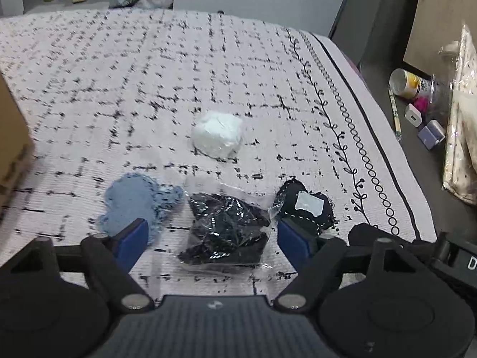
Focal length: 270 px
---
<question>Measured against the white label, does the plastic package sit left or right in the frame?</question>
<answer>left</answer>
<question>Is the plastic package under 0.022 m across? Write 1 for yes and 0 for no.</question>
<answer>0</answer>
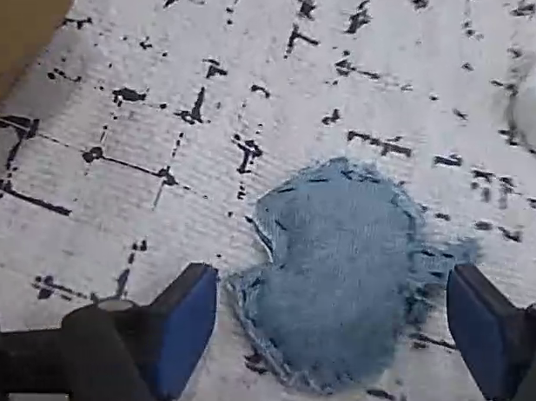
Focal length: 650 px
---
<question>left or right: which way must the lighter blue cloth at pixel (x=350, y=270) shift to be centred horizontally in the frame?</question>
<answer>left</answer>
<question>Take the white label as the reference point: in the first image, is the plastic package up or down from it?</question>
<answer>up</answer>
